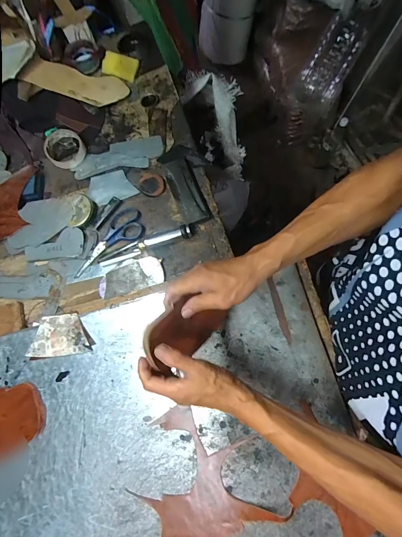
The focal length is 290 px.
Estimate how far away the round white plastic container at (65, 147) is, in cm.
67.5
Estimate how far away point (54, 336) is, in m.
0.53
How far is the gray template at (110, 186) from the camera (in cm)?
63.2
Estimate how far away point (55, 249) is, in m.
0.60
